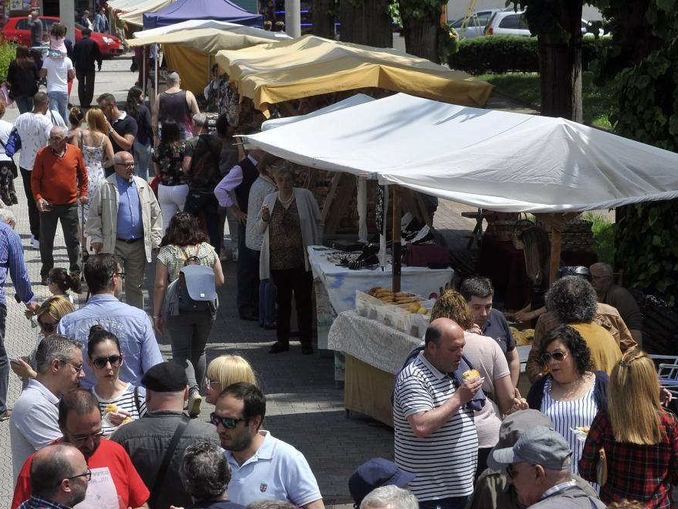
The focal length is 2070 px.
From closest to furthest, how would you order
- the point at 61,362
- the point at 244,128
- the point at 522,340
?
the point at 61,362, the point at 522,340, the point at 244,128

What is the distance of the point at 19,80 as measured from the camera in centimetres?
3909

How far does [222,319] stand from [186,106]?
889cm

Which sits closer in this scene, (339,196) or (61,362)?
(61,362)

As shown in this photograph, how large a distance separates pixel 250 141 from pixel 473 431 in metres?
9.27

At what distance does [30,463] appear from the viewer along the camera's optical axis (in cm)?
839

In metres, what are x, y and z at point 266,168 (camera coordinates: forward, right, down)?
(21.12, -0.74, -0.88)

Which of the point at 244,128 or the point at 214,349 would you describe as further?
the point at 244,128

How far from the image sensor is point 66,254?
2653cm

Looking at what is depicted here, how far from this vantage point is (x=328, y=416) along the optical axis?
1694cm

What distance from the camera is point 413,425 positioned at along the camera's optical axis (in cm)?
1031

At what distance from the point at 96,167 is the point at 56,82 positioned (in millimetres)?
14857

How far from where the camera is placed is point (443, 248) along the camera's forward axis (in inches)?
767

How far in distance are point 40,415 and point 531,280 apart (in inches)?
336

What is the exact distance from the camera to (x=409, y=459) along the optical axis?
10565 millimetres

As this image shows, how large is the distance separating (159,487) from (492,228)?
13.4 metres

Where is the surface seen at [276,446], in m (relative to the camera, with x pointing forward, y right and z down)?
(8.82, -0.27, 0.82)

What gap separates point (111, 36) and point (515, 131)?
6261cm

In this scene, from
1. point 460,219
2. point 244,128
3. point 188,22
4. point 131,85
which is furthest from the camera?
point 131,85

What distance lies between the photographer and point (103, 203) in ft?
62.2

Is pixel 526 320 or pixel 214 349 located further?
pixel 214 349

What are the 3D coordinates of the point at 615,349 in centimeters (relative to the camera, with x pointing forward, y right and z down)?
(1169, 156, 54)

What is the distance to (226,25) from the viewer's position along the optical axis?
3948 centimetres
